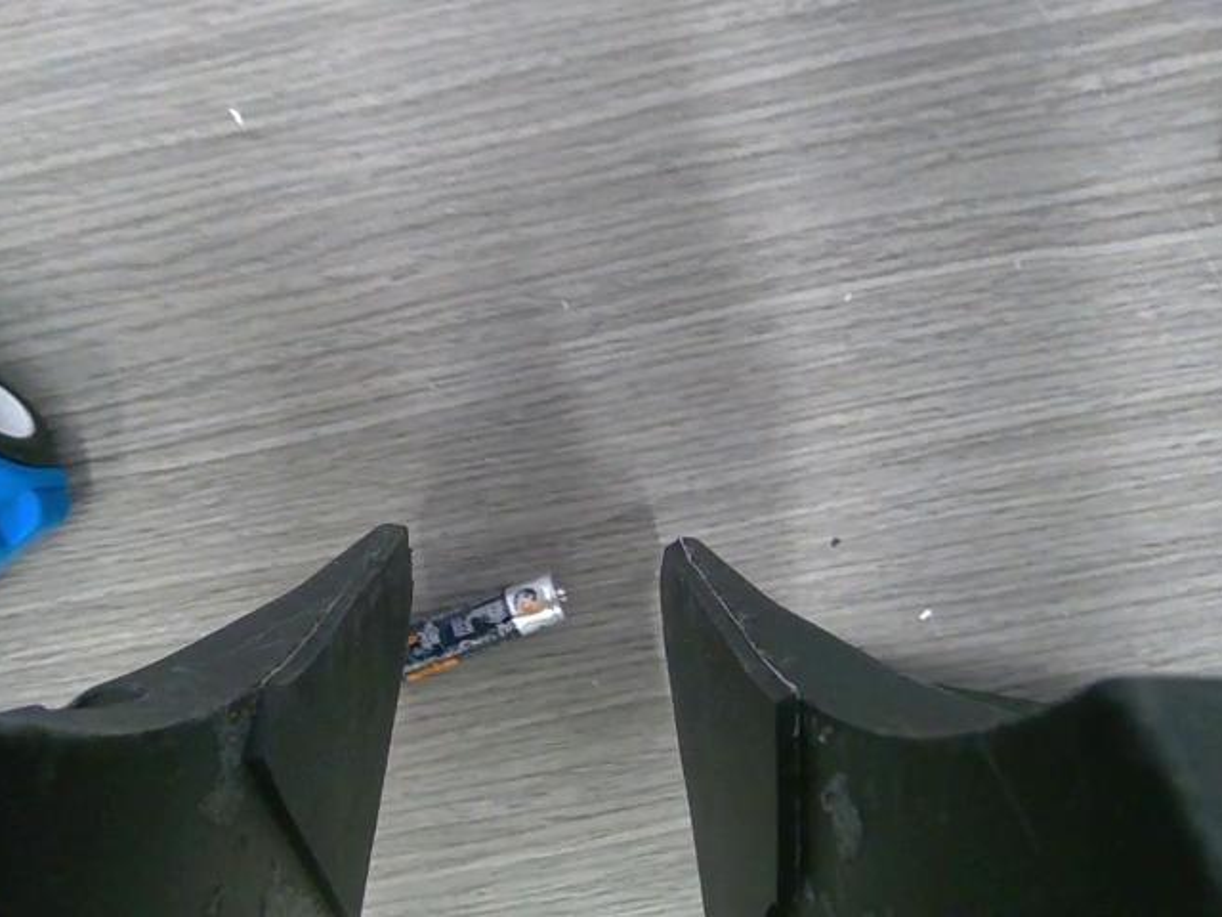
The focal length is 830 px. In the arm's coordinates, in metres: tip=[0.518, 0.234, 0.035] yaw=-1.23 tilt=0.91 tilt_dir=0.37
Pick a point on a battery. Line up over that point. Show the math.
Battery: pixel (514, 612)
Where the gripper would land: (538, 548)
Error right in the picture ≈ -0.004 m
Error up in the picture ≈ -0.011 m
Picture right, in the arm's axes = (cos(yaw), sin(yaw)) = (cos(-1.23), sin(-1.23)) = (0.334, -0.942)
Picture up, in the arm's axes = (-sin(yaw), cos(yaw)) = (0.942, 0.334)
Move = error right · picture right + error up · picture up = -0.004 · (0.334, -0.942) + (-0.011) · (0.942, 0.334) = (-0.012, 0.000) m
New position = tip + move = (0.518, 0.234) + (-0.012, 0.000) = (0.506, 0.234) m
Distance to move = √((-0.012)² + 0.000²) = 0.012 m
Lined up to begin with (within 0.02 m)? 0.012 < 0.02, so yes
